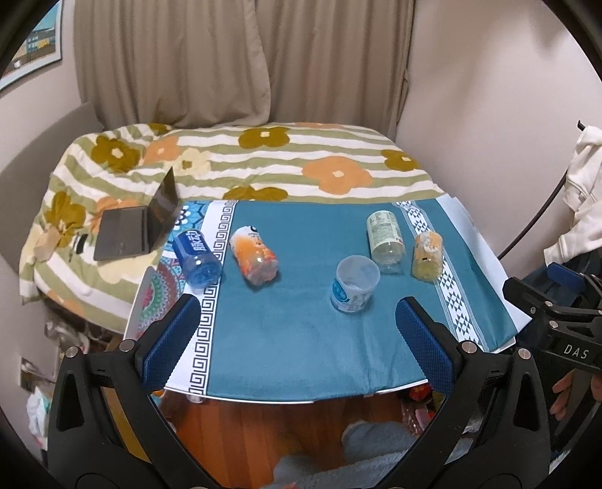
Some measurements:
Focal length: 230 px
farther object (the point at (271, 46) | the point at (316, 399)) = The point at (271, 46).
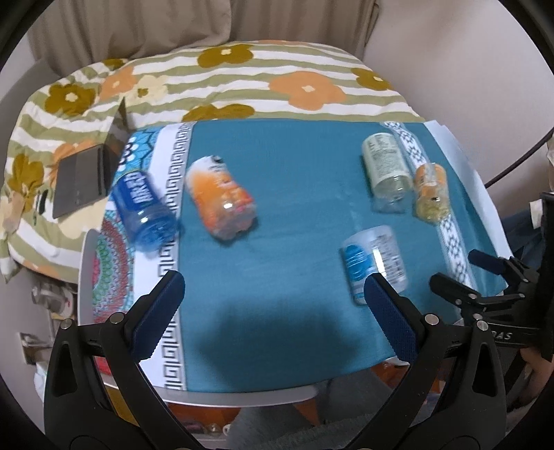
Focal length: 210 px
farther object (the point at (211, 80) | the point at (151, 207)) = The point at (211, 80).
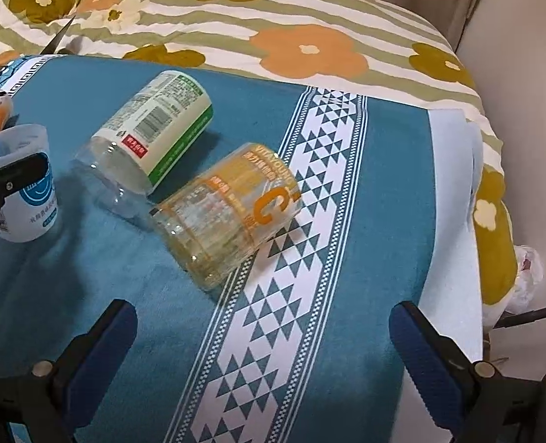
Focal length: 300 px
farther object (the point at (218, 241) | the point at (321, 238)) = The point at (321, 238).
